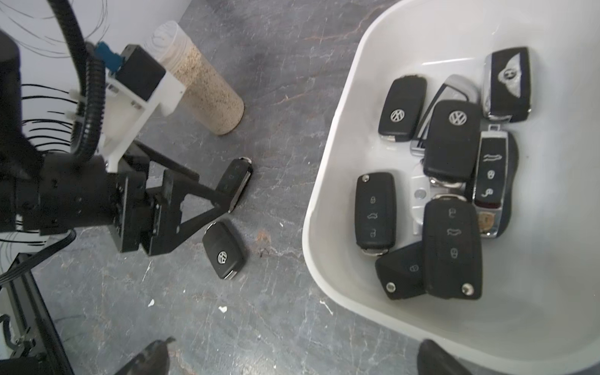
Operator: Along the viewing direction, how far away is the white storage box at (334, 152), in centimetres? Just the number.
Robot: 21.0
Operator: Distance from camera: which is greater, the spot at (345, 310) or the sandy tumbler at (200, 84)?
Robot: sandy tumbler at (200, 84)
Operator: Could you estimate how much farther the spot at (294, 23) is from the camera than the spot at (484, 204), in centimetres? Just the number.
Robot: 21.4
Operator: Estimate the distance from the camera to the spot at (47, 189). (Unit: centimetres) Just the number.
Robot: 17.1
Operator: Work out how far the spot at (186, 123) is from the camera's viewpoint. (Unit: centimetres) Just the number.
Robot: 42.7
